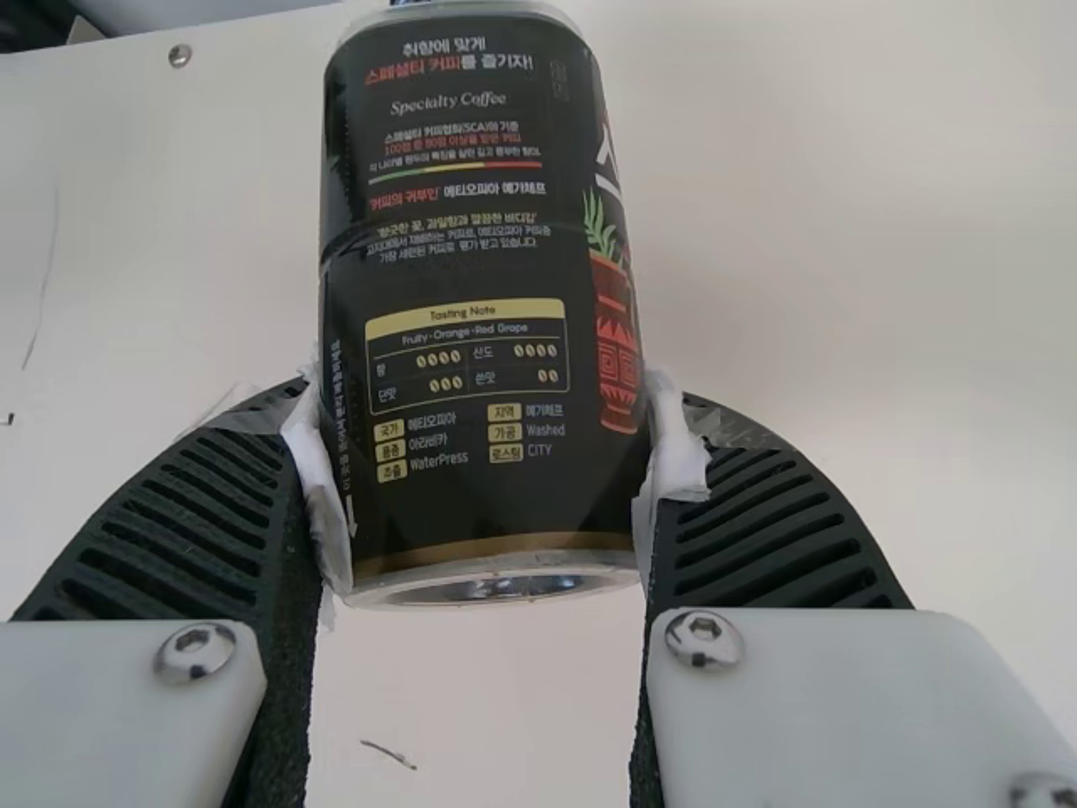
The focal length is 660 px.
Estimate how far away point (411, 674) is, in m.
0.230
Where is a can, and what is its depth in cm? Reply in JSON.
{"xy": [483, 425], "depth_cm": 9.6}
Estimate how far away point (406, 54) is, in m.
0.109
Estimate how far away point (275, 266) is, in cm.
29.5
